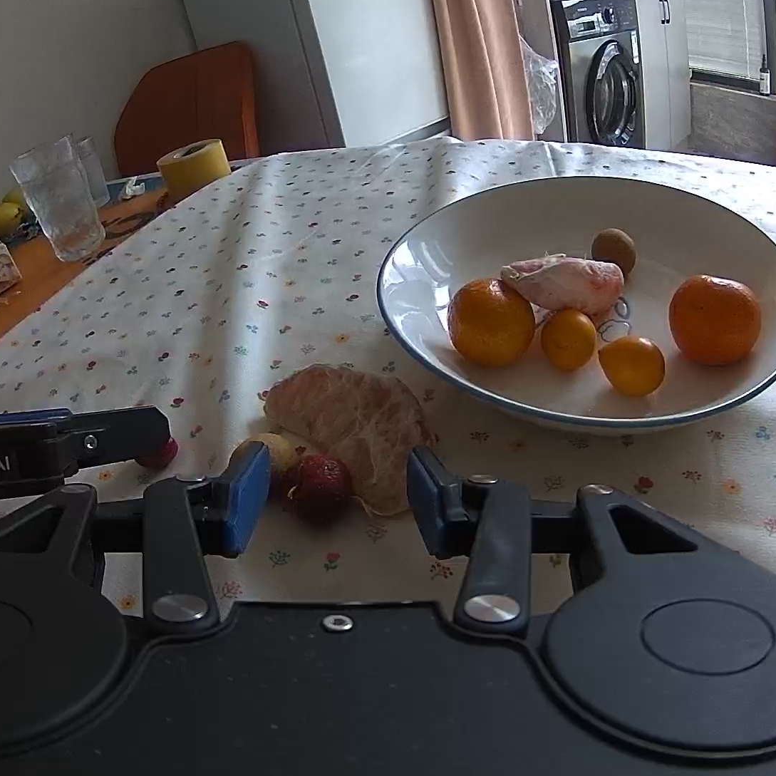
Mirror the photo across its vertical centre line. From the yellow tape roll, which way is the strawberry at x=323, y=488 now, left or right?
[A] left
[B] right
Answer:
[A] left
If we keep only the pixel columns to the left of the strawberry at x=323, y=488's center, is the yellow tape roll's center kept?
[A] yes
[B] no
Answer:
[A] yes
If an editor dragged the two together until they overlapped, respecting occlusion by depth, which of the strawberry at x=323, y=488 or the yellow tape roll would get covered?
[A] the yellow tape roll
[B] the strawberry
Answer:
[A] the yellow tape roll
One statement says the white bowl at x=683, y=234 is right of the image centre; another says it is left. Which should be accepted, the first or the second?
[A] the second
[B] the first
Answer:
[B] the first
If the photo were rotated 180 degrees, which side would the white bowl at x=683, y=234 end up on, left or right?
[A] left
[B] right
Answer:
[A] left
